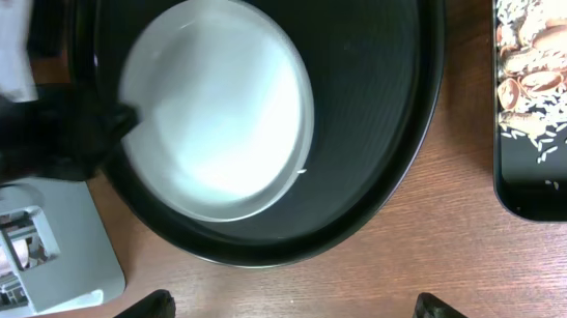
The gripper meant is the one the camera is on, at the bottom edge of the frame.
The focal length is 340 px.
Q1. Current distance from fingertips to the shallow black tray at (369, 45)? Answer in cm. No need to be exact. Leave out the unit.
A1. 22

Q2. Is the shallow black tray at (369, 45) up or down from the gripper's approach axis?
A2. up

